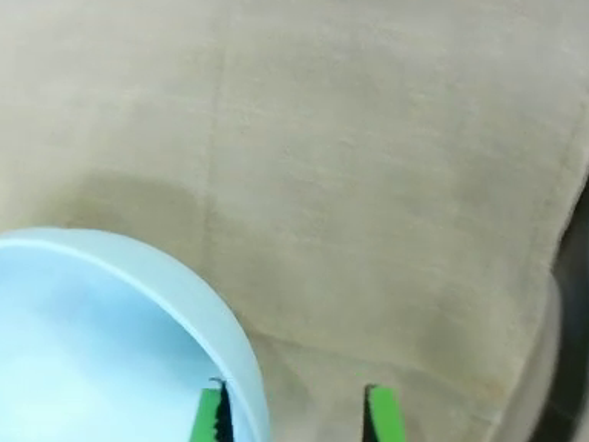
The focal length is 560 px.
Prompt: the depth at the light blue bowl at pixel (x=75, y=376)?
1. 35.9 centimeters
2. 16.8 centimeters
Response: 2

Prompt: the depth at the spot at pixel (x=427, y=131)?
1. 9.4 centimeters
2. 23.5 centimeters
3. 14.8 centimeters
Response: 3

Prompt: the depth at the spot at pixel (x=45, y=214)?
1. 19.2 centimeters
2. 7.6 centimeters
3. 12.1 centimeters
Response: 1

